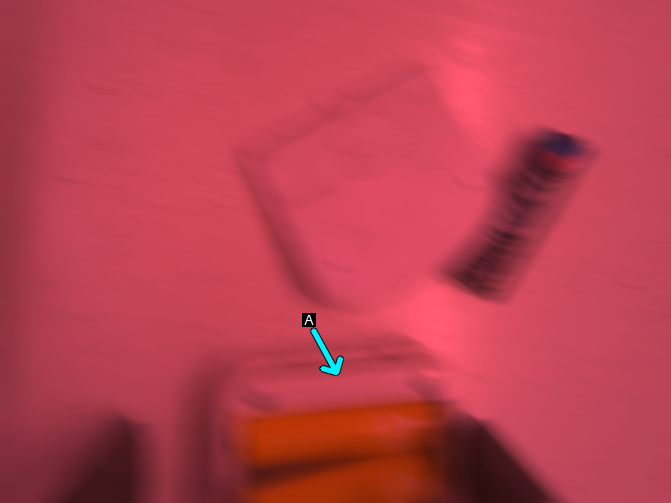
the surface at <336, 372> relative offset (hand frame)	right by 0.011 m, then up by 0.014 m, then forward by 0.005 m
